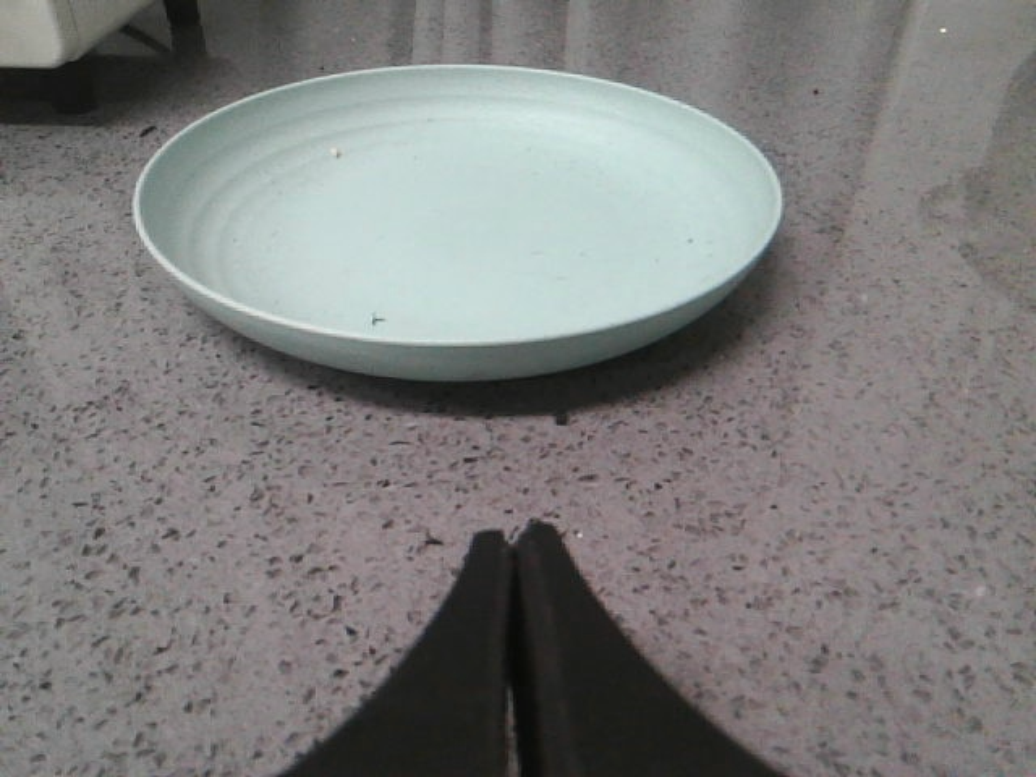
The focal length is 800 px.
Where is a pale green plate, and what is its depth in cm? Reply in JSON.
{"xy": [452, 217], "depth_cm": 28.3}
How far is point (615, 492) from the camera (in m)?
0.184
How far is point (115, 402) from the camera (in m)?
0.204
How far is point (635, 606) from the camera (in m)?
0.160
